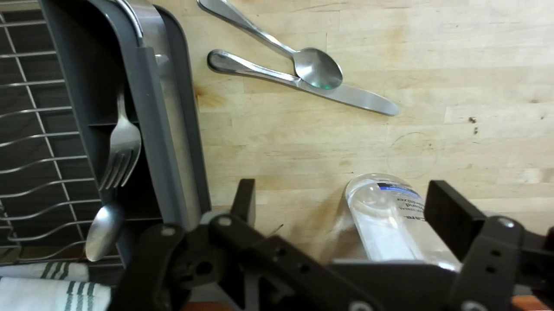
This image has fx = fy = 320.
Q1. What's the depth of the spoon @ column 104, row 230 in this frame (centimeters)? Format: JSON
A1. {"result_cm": 28.3}

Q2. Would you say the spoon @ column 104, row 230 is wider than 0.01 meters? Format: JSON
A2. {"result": true}

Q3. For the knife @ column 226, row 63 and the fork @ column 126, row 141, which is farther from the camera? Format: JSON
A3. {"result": "knife"}

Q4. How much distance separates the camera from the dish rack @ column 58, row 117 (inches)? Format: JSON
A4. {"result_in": 14.8}

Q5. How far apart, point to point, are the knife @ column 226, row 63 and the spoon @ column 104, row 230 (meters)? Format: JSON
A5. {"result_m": 0.228}

